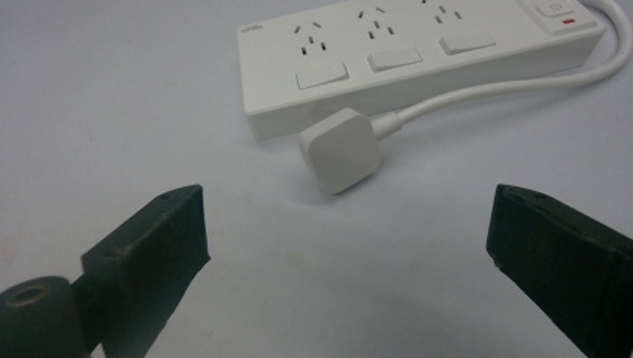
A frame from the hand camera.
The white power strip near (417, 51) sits 19.0 cm from the camera.
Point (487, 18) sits 19.7 cm from the camera.
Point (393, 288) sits 14.9 cm from the camera.
